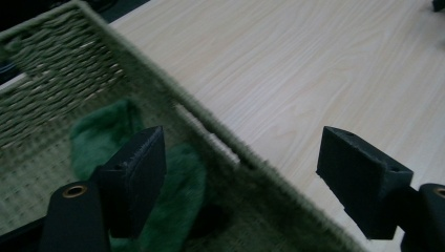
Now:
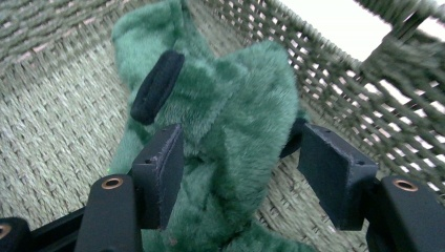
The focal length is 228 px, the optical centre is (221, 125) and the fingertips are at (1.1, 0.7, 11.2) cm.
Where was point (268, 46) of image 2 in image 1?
[182, 151]
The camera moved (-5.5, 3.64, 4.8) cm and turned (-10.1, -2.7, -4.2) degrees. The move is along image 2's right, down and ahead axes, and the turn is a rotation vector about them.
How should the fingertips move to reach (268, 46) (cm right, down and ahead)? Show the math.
In image 1: (182, 151)
Lens distortion: small
Without the rotation = (182, 151) rotated by (10.1, 2.7, 4.2) degrees = (193, 108)
Parallax in x = 193 − 268 = -75 px
Pixels from centre = 193 − 221 = -28 px
Depth = (focal length × move right − pixels from centre × move ahead) / parallax = (228 × (-5.5) − (-28) × 4.8) / (-75) = (-1254 − (-134.4)) / (-75) = -1119.6 / (-75) = 14.9 cm
Right of the camera = (x − centre x) × depth / focal length = (268 − 221) × 14.9 / 228 = 3.1 cm
Down from the camera = (y − centre y) × depth / focal length = (46 − 125) × 14.9 / 228 = -5.2 cm
From the fingertips = (right, down, depth) − fingertips = (3.1, -5.2, 14.9) − (1.1, 0.7, 11.2) = (2.0, -5.9, 3.7) cm
Would closing now pinch that exact spot? no
